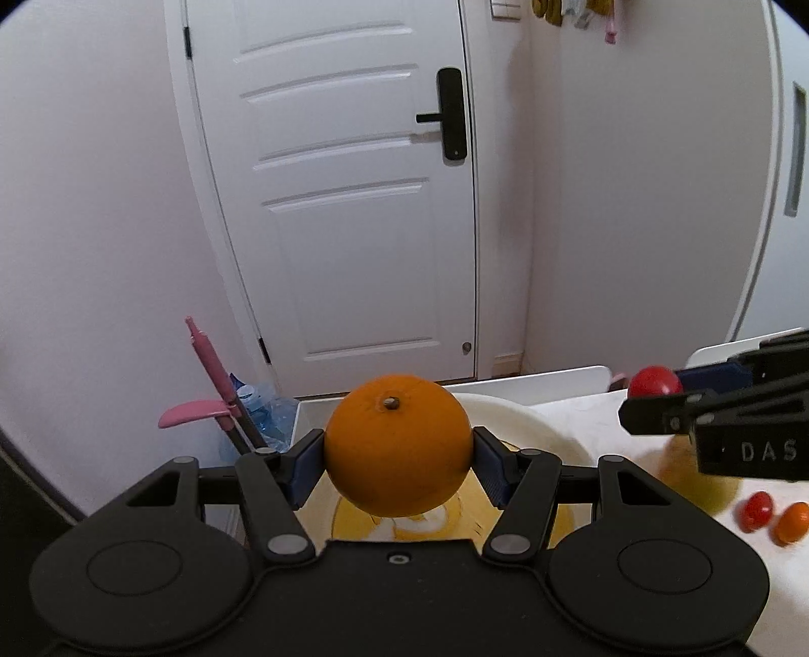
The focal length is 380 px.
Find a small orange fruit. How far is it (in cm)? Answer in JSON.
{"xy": [397, 448], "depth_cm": 12.3}
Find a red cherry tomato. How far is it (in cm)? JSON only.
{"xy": [656, 379], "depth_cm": 14.9}
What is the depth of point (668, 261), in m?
0.511
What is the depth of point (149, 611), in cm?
3.7
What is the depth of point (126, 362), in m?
0.618
